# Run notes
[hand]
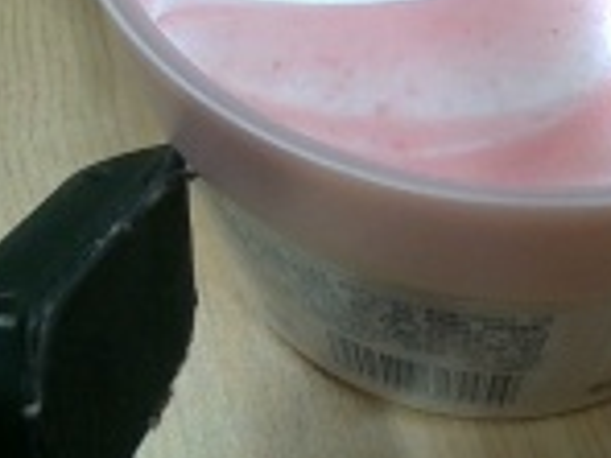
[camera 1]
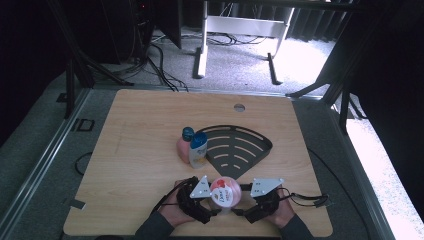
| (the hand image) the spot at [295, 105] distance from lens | 6.8cm. |
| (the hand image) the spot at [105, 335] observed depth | 7.7cm. |
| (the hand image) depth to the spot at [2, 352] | 6.6cm. |
